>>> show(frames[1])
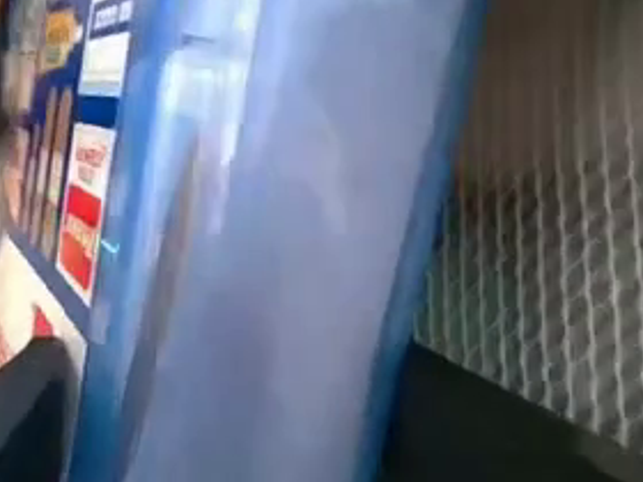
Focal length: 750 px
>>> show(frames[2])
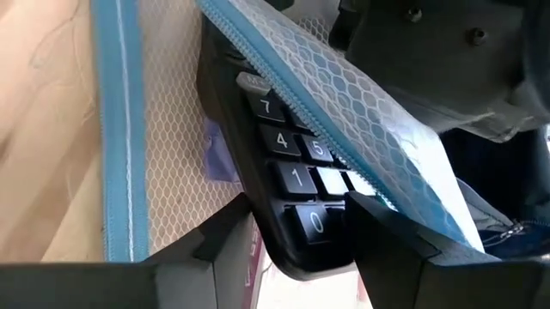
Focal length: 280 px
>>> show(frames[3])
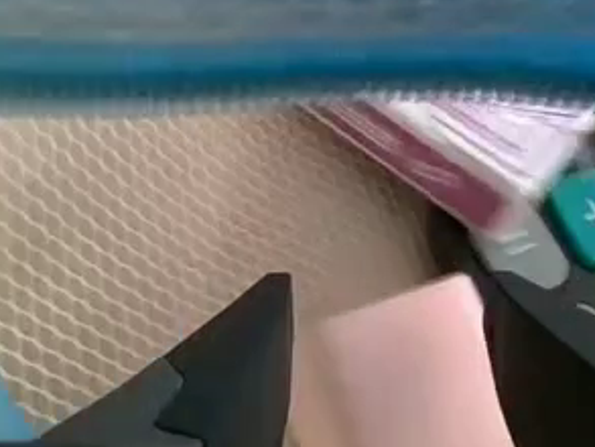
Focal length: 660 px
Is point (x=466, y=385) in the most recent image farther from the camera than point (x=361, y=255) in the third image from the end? Yes
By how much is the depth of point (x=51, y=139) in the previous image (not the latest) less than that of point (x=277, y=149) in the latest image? 2.9 inches
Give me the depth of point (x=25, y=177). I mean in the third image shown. 5.7 inches
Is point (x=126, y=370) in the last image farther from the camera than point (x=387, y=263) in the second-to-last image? Yes
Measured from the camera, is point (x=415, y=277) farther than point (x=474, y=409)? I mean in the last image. Yes
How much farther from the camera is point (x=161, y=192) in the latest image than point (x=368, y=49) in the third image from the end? 2.6 inches
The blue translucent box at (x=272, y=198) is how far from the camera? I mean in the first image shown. 3.2 inches
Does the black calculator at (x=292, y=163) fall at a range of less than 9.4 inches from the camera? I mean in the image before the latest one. Yes
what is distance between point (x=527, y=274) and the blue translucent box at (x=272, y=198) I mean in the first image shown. 3.5 inches
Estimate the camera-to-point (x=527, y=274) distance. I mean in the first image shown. 6.2 inches
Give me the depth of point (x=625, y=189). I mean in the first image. 5.9 inches
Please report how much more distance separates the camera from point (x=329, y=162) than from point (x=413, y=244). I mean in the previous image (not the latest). 1.9 inches
